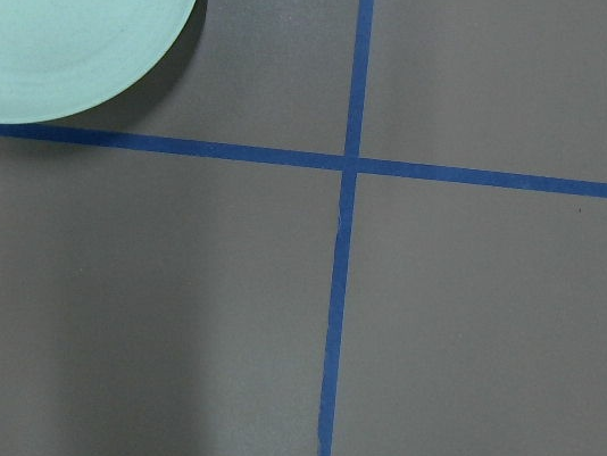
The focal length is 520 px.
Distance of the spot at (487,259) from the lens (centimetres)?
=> 36.2 cm
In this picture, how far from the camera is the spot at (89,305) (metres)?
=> 0.341 m
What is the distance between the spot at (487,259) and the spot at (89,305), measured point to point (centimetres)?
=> 26.7 cm
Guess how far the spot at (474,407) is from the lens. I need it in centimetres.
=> 36.6 cm
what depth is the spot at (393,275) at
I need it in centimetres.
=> 35.7 cm
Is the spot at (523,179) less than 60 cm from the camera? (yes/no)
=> Yes
